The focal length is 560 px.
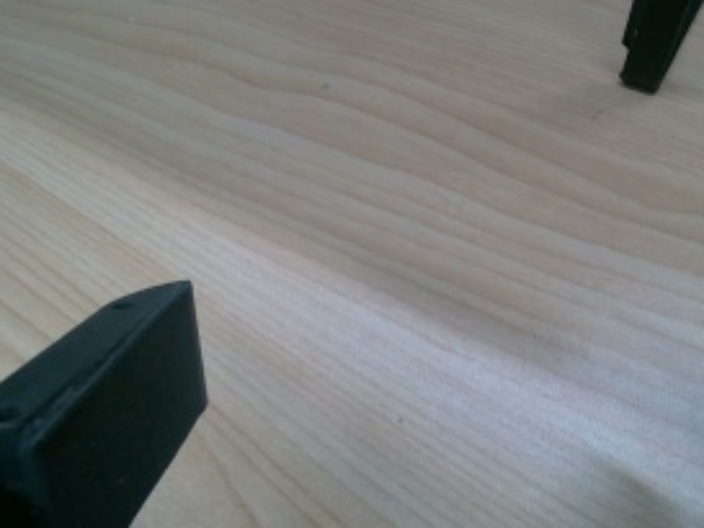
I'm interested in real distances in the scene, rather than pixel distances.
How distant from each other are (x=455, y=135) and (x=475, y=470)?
99mm

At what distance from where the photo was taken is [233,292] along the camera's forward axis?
0.470 feet

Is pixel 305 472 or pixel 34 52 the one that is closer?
pixel 305 472

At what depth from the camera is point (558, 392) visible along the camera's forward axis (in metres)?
0.117

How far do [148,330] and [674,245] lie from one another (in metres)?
0.124

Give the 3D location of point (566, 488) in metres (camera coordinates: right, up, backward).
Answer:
(0.042, -0.044, -0.105)

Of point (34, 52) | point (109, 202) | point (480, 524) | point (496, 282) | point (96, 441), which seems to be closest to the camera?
point (96, 441)

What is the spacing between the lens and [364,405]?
0.121 metres

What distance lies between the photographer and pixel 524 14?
202 millimetres

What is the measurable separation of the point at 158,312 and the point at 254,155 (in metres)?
0.100

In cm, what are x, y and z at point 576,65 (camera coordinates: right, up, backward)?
(7.6, 6.7, -18.1)

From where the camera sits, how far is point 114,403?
70 millimetres

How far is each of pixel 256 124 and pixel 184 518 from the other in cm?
11.5

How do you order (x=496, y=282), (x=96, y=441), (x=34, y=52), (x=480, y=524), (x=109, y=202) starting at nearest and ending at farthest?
(x=96, y=441) → (x=480, y=524) → (x=496, y=282) → (x=109, y=202) → (x=34, y=52)

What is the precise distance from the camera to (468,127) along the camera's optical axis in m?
0.169

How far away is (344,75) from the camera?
191mm

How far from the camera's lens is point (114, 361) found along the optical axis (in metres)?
0.070

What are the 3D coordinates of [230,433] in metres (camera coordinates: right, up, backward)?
(-0.025, -0.036, -0.121)

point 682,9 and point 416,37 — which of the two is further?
point 416,37

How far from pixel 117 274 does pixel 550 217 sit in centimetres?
11.4

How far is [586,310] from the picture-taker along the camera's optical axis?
0.418ft

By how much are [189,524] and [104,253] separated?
0.252 feet

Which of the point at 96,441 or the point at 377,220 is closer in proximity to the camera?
the point at 96,441
